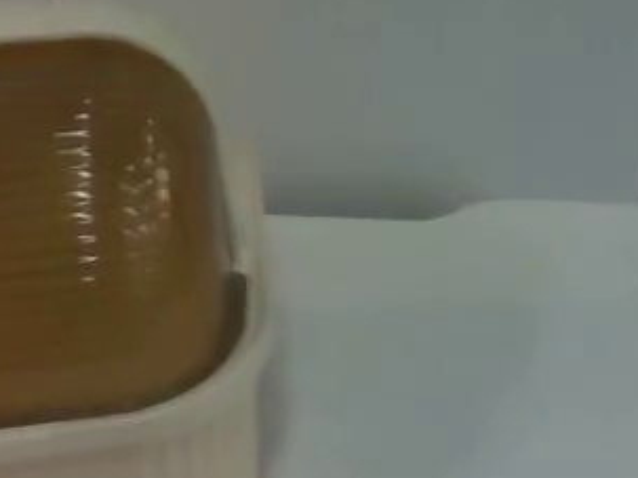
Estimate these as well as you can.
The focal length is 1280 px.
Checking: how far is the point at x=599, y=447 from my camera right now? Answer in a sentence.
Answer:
The camera is 69.9 centimetres from the point at x=599, y=447.
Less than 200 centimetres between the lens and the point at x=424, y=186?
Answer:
Yep
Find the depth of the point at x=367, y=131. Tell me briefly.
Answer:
About 88.2 centimetres.
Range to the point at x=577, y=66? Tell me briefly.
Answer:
Depth: 82.6 centimetres.
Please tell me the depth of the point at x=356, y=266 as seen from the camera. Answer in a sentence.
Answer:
It's 84.7 centimetres away.
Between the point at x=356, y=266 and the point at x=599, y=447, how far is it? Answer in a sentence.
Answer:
I get 21.9 centimetres.
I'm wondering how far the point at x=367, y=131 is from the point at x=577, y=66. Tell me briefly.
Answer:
roughly 15.0 centimetres
